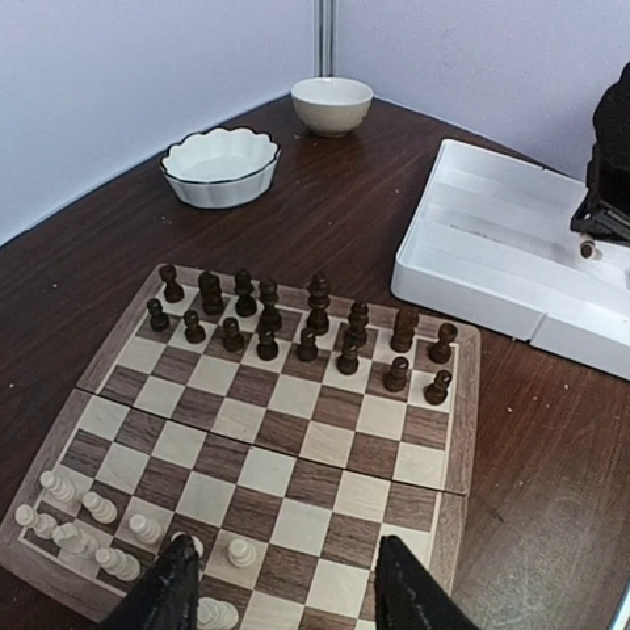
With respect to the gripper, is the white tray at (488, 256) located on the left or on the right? Right!
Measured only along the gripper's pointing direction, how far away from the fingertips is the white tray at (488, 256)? Still 13.0 in.
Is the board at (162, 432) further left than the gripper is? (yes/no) Yes.
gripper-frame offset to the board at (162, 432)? Go 3.4 in left, 3.8 in down and 6.6 in forward.
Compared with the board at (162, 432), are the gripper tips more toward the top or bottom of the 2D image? The gripper tips are closer to the bottom edge than the board at (162, 432).
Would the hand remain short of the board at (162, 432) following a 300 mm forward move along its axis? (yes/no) No.
